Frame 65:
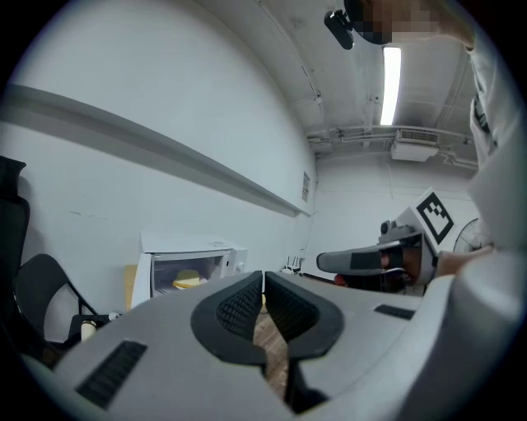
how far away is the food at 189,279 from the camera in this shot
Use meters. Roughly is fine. 0.5
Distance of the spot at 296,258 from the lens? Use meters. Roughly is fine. 2.3
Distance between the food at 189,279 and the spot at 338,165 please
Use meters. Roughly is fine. 3.6
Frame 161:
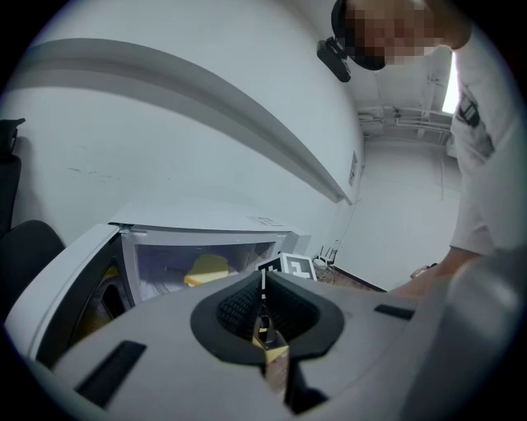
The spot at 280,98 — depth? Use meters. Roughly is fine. 0.6
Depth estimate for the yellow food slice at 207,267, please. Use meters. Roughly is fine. 0.3
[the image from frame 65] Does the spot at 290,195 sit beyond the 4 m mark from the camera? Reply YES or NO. NO
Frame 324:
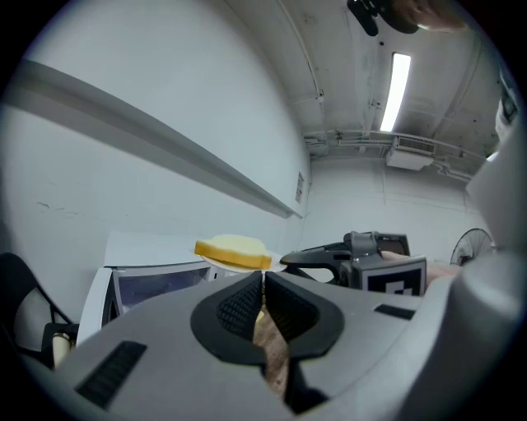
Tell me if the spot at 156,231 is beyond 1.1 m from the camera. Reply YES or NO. NO
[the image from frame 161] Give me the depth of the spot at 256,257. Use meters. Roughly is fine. 0.4
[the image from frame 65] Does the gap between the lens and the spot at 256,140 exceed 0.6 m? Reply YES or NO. YES
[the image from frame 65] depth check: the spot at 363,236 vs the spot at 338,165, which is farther spot at 338,165
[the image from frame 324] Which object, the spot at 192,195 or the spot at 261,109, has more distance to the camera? spot at 261,109
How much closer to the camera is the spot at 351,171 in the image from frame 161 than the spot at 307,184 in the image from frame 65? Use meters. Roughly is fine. 0.8
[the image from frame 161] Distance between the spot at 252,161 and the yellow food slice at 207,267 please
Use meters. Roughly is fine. 0.6
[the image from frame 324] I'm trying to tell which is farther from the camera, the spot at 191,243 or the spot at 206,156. spot at 206,156
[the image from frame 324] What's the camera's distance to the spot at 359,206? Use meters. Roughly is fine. 2.4
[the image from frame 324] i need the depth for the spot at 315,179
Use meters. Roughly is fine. 3.0
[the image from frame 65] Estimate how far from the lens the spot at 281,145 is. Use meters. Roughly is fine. 1.5
